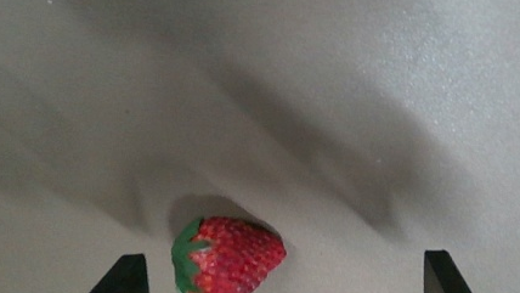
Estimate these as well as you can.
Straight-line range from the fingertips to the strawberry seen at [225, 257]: 24 millimetres.
